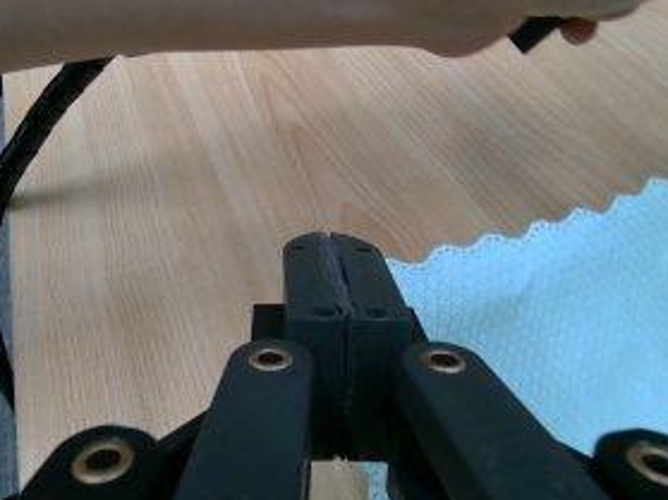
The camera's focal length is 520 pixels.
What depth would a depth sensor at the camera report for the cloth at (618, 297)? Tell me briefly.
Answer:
Its depth is about 204 mm.
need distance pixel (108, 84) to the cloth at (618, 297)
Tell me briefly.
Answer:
About 263 mm, straight-line.
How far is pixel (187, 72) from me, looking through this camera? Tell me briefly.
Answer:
Pixel (187, 72) sits about 287 mm away.
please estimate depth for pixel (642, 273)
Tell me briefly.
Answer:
Roughly 211 mm from the viewpoint.
